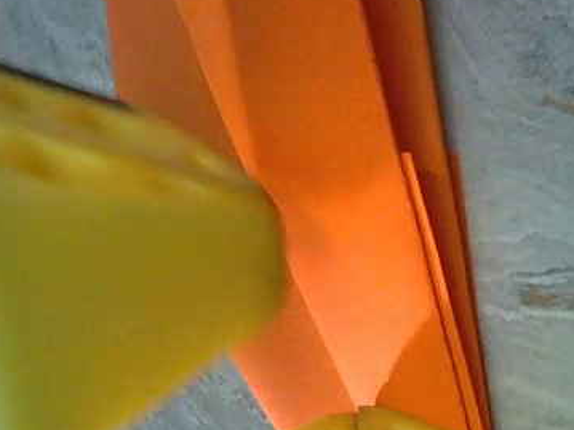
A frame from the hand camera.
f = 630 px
(1) Checking: how far is pixel (443, 114) from my camera right now? No need to be exact.
Solution: ~8 centimeters.
(2) Find the depth of pixel (382, 179). No need to be exact.
Solution: ~8 centimeters.
(3) Can you tell how far pixel (326, 403) is from the camera? No need to be exact.
Solution: ~10 centimeters.
(4) distance camera pixel (352, 427)
No need to be exact.
Solution: ~8 centimeters.
(5) I need the actual distance from pixel (352, 427) to pixel (470, 98), not the on-screen one. No need to be exact.
Solution: ~5 centimeters.
(6) How much distance separates the camera from pixel (347, 192)? No need to be exact.
Solution: ~9 centimeters.
(7) Please give distance of pixel (347, 192) from pixel (326, 403). No need to be exact.
Solution: ~4 centimeters.
